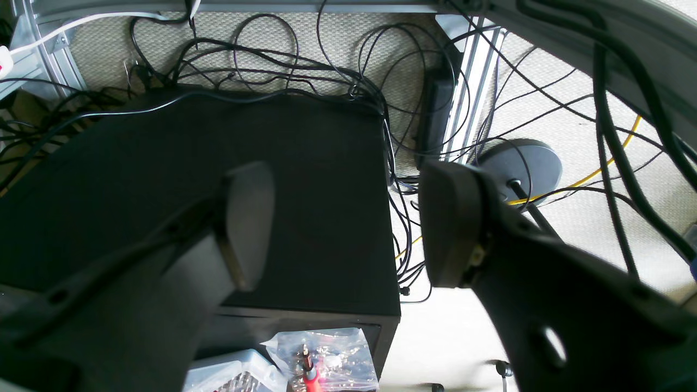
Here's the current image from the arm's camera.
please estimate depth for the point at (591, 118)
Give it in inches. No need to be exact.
23
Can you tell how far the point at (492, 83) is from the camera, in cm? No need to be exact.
56
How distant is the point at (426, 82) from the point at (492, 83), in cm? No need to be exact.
13
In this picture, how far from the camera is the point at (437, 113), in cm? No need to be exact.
56
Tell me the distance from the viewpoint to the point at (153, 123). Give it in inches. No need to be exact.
17
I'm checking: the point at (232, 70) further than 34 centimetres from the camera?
Yep.
